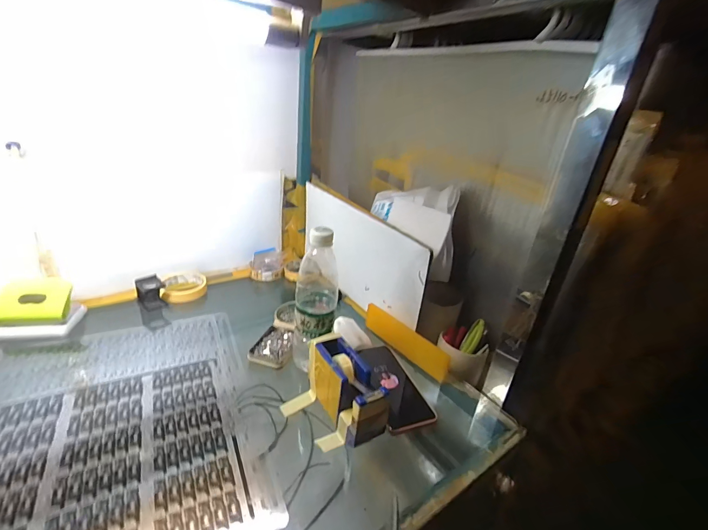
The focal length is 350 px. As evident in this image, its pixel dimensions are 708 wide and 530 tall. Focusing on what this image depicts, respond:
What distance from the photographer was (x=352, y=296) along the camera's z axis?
2.465 feet

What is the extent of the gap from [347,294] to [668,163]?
21.95 inches

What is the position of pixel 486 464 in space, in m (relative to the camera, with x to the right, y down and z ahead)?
(0.168, 0.252, 0.439)

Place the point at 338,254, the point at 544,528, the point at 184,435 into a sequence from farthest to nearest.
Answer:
1. the point at 544,528
2. the point at 338,254
3. the point at 184,435

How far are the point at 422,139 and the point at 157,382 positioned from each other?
647 millimetres

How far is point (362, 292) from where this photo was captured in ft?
2.37

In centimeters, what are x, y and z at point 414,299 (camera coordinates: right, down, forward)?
(10.3, 5.9, 59.3)

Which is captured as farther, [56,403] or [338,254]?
[338,254]

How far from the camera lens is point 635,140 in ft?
1.42

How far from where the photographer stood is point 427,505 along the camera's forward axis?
382 millimetres

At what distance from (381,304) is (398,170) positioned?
0.33 meters

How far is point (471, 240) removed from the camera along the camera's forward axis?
25.35 inches

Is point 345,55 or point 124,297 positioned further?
point 345,55

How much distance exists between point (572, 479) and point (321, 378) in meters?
0.69

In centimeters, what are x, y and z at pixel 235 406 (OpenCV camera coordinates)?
(-16.1, 19.2, 47.0)

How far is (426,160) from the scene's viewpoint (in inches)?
28.81

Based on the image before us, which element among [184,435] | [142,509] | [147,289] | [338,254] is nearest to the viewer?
[142,509]

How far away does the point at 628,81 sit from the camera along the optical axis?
33.7cm

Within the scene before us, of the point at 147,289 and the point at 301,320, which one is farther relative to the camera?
the point at 147,289

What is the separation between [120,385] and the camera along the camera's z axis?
48.6 cm

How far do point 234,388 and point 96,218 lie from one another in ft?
1.82

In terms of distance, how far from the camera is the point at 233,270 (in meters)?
0.83

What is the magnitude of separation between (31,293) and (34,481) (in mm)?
337
